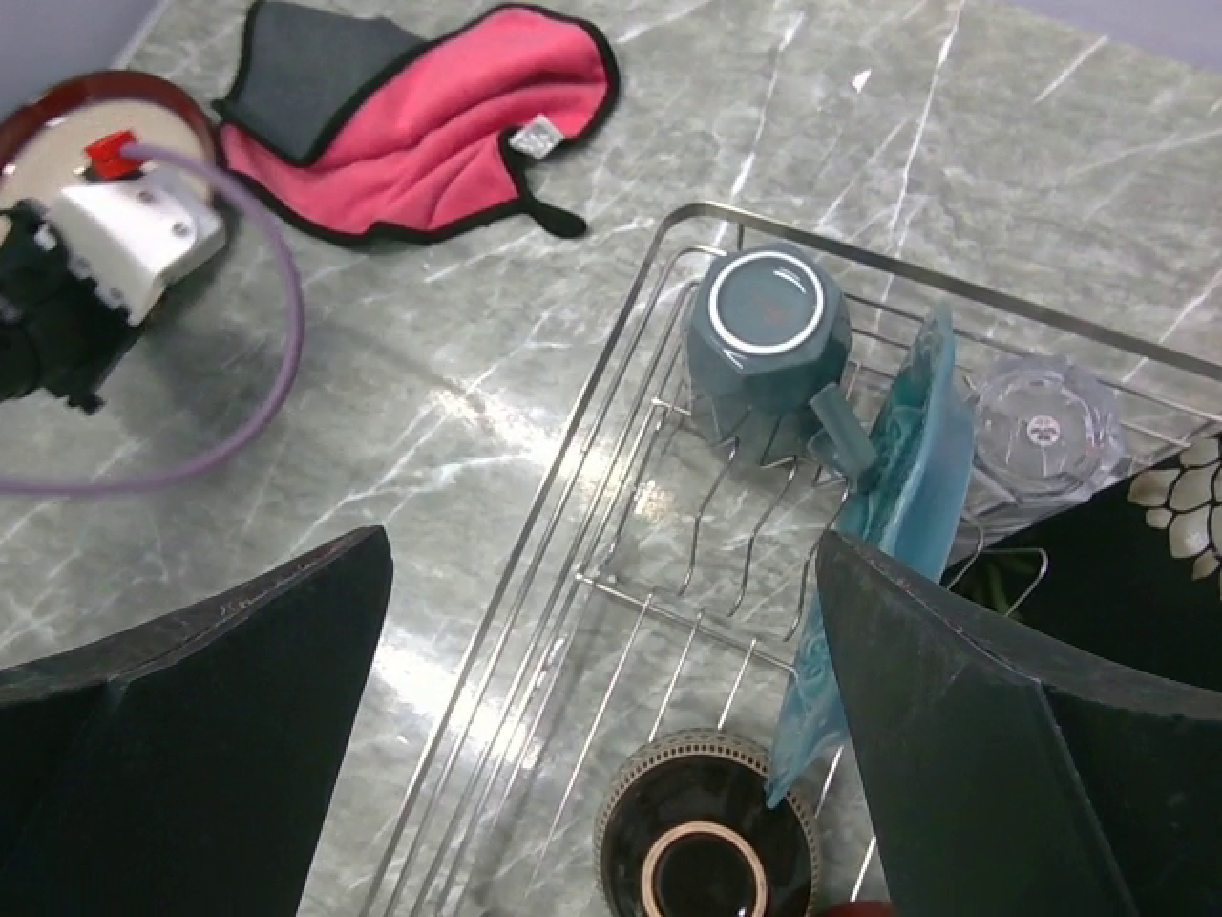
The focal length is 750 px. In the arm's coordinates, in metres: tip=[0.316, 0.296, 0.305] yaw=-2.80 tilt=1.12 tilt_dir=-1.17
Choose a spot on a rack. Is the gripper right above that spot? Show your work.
Rack: pixel (646, 606)
Going straight down, the gripper lands at: (691, 607)
Gap right in the picture ≈ -0.025 m
Gap up in the picture ≈ 0.001 m
Picture right, in the arm's axes = (cos(yaw), sin(yaw)) = (cos(-2.80), sin(-2.80)) = (-0.942, -0.335)
Picture up, in the arm's axes = (-sin(yaw), cos(yaw)) = (0.335, -0.942)
Move = gap right × picture right + gap up × picture up = -0.025 × (-0.942, -0.335) + 0.001 × (0.335, -0.942) = (0.024, 0.007) m
New position = tip + move = (0.316, 0.296) + (0.024, 0.007) = (0.340, 0.303) m
Distance to move = √(0.024² + 0.007²) = 0.025 m
Lined up (within 0.02 m)? 0.025 ≥ 0.02, so no
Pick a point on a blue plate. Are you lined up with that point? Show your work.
Blue plate: pixel (905, 486)
Going straight down, the gripper lands at: (691, 607)
Gap right in the picture ≈ 0.077 m
Gap up in the picture ≈ 0.026 m
Picture right, in the arm's axes = (cos(yaw), sin(yaw)) = (cos(-2.80), sin(-2.80)) = (-0.942, -0.335)
Picture up, in the arm's axes = (-sin(yaw), cos(yaw)) = (0.335, -0.942)
Move = gap right × picture right + gap up × picture up = 0.077 × (-0.942, -0.335) + 0.026 × (0.335, -0.942) = (-0.064, -0.050) m
New position = tip + move = (0.316, 0.296) + (-0.064, -0.050) = (0.252, 0.246) m
Distance to move = √((-0.064)² + (-0.050)²) = 0.081 m
Lined up (within 0.02 m)? 0.081 ≥ 0.02, so no
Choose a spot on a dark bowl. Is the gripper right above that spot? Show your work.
Dark bowl: pixel (690, 841)
Going straight down, the gripper lands at: (691, 607)
Gap right in the picture ≈ 0.004 m
Gap up in the picture ≈ -0.103 m
Picture right, in the arm's axes = (cos(yaw), sin(yaw)) = (cos(-2.80), sin(-2.80)) = (-0.942, -0.335)
Picture up, in the arm's axes = (-sin(yaw), cos(yaw)) = (0.335, -0.942)
Move = gap right × picture right + gap up × picture up = 0.004 × (-0.942, -0.335) + (-0.103) × (0.335, -0.942) = (-0.038, 0.096) m
New position = tip + move = (0.316, 0.296) + (-0.038, 0.096) = (0.278, 0.392) m
Distance to move = √((-0.038)² + 0.096²) = 0.103 m
Lined up (within 0.02 m)? 0.103 ≥ 0.02, so no
